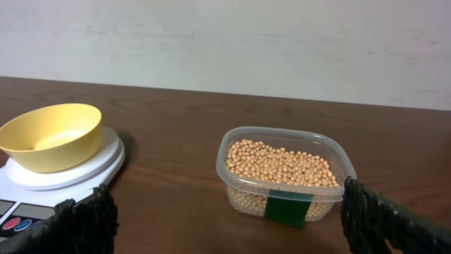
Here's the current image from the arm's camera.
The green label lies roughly 0.195 metres from the fingertips.
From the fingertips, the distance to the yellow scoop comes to 0.353 metres.
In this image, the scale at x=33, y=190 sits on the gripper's left.
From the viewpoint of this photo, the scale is 0.283 metres away.
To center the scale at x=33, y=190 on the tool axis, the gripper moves 0.238 metres to the left and 0.120 metres down.
